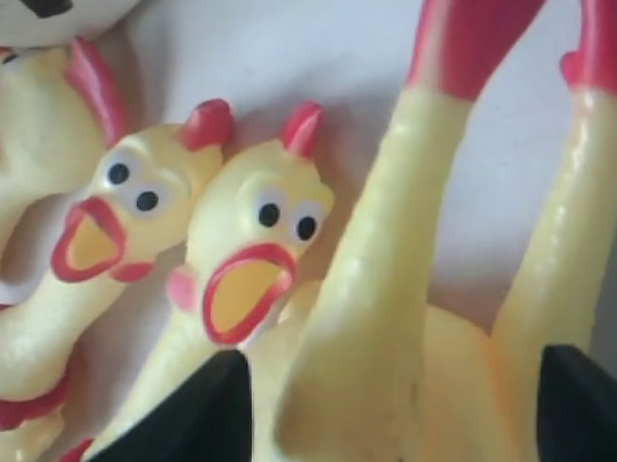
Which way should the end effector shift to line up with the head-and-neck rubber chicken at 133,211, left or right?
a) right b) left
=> b)
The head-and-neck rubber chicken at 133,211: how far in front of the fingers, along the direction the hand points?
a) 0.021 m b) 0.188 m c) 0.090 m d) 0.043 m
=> c)
